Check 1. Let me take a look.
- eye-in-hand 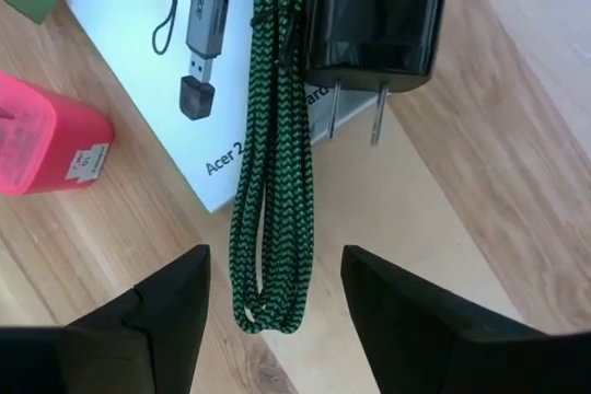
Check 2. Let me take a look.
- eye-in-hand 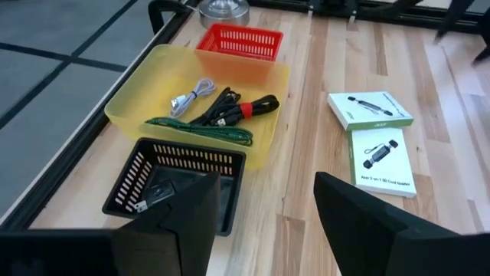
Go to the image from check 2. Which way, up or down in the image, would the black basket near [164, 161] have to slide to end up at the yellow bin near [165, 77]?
Up

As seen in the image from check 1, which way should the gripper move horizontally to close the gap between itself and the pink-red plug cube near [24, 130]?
Left

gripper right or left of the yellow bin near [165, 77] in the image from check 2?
Right

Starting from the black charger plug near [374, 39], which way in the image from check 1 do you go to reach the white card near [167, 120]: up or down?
Down

